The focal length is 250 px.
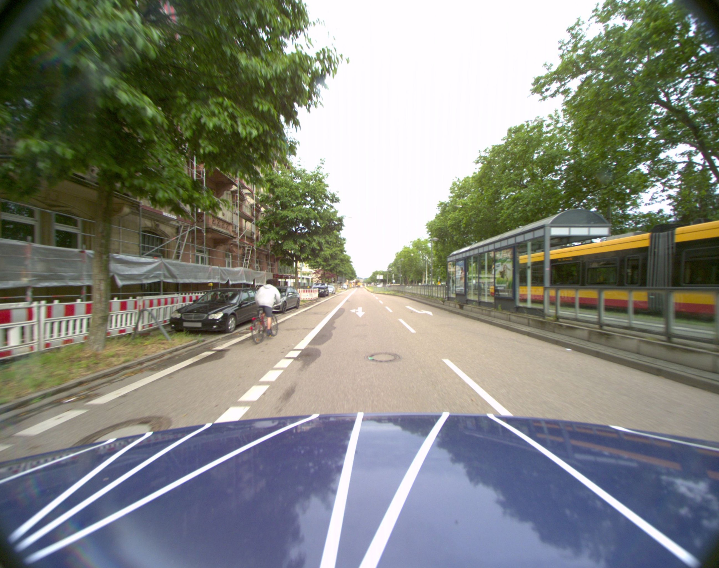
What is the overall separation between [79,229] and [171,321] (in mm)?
4658

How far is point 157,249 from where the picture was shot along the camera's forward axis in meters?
11.9

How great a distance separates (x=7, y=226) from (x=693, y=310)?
20.6m

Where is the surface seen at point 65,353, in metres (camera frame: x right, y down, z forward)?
(-5.74, 1.36, 4.96)

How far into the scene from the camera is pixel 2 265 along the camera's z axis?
17.1 feet

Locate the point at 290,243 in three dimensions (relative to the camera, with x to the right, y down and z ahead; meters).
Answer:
(-4.91, -2.85, 18.02)

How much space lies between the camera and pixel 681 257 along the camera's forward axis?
337 inches

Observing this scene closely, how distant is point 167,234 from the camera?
12.0 m

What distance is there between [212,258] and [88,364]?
472 inches

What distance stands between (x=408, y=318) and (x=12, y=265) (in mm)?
11385

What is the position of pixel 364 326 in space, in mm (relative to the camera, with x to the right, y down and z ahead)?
(184, 1697, 9970)

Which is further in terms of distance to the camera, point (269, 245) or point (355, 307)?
point (269, 245)

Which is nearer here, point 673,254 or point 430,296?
point 673,254

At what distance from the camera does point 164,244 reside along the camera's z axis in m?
11.9

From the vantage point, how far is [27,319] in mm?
4802

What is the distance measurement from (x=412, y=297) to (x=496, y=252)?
13774 mm

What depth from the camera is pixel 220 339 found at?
7.88m

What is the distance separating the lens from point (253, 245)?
19557 mm

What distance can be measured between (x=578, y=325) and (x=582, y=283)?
8465 mm

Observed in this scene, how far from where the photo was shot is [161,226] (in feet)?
38.1

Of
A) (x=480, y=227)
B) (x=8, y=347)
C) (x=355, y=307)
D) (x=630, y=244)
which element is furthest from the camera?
(x=480, y=227)

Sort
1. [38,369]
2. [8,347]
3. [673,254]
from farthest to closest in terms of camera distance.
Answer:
[673,254], [8,347], [38,369]

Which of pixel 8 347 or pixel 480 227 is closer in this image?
pixel 8 347
